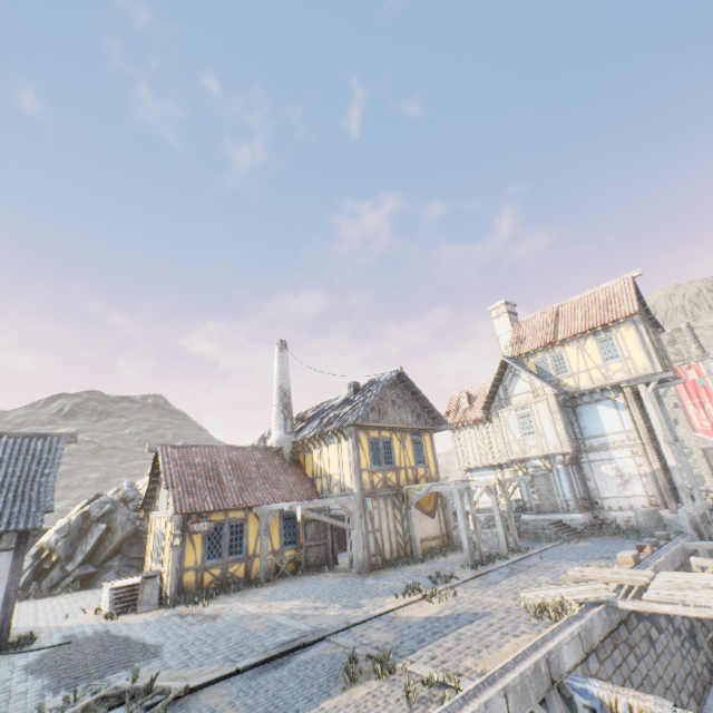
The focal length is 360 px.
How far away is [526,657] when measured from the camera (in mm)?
6223

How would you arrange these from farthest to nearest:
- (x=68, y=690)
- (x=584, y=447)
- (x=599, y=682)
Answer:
(x=584, y=447)
(x=68, y=690)
(x=599, y=682)

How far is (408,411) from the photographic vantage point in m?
18.9

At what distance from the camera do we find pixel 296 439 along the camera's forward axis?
18828 millimetres

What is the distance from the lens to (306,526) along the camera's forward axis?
16266 millimetres

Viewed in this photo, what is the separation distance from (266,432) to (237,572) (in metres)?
12.8

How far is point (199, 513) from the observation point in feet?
45.9

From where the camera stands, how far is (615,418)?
18.2 m

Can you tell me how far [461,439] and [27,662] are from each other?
2311 cm

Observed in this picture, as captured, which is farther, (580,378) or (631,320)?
(580,378)

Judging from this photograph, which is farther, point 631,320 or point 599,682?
point 631,320

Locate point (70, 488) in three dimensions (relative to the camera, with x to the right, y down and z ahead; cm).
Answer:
(-4684, 2164, 5844)

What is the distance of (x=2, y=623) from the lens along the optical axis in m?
9.77

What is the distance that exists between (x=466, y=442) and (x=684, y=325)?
43.1 metres

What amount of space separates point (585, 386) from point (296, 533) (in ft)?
54.1

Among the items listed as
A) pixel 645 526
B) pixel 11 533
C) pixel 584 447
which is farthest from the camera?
pixel 584 447

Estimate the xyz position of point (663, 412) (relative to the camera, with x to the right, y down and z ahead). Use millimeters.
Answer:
(16183, 2966, 18797)

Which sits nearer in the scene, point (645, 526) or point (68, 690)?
point (68, 690)

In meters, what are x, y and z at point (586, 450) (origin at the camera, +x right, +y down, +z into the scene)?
(12.23, 5.00, 18.95)

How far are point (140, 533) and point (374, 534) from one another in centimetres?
1359

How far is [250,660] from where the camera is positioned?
7.20 metres

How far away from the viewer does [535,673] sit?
585cm

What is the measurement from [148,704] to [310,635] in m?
3.34
